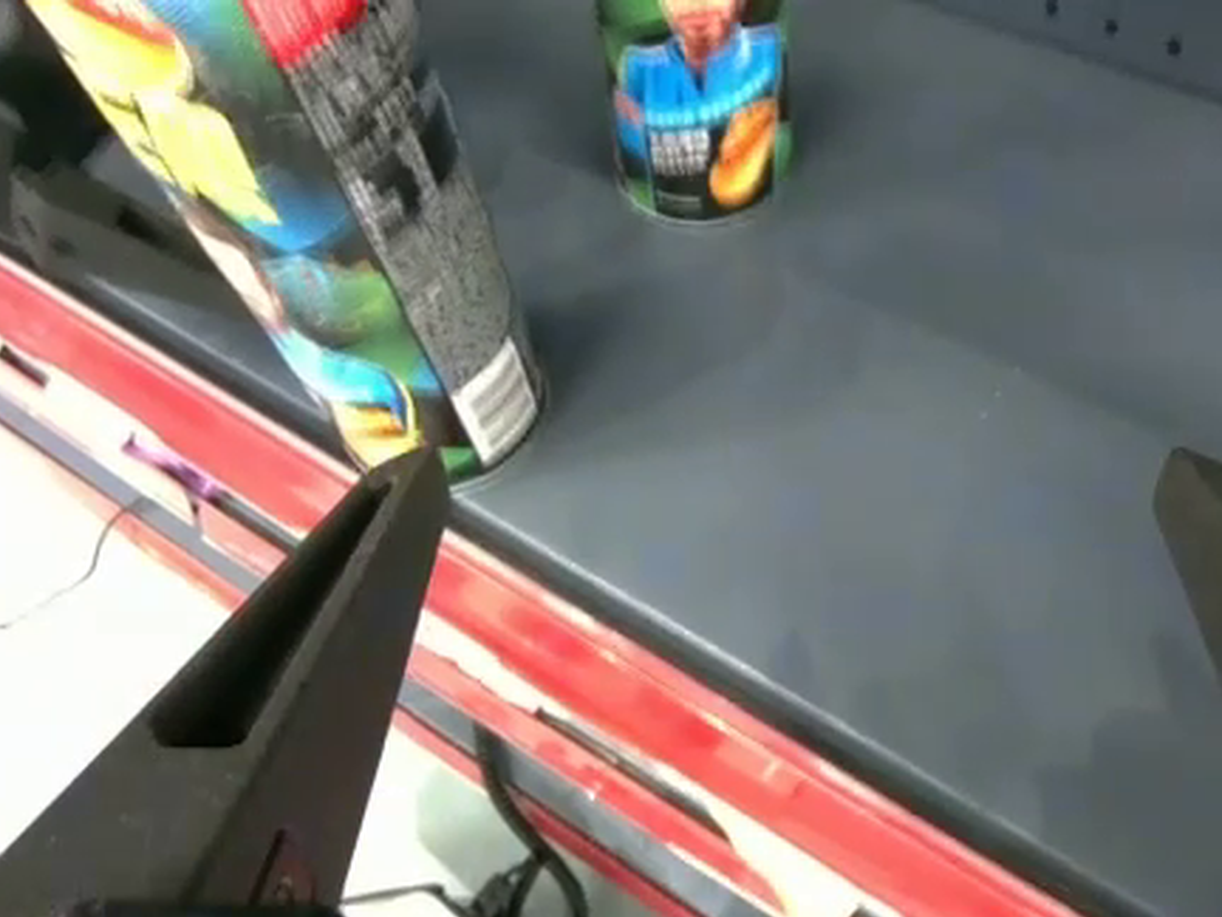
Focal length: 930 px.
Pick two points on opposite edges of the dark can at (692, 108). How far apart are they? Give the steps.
Actual size ≈ 5.6 cm
Opposite edges: (613, 112), (789, 104)
Size in pixels = √((789 - 613)² + (112 - 104)²) = 176 px
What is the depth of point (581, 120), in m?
0.36
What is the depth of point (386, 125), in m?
0.18
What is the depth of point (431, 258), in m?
0.21
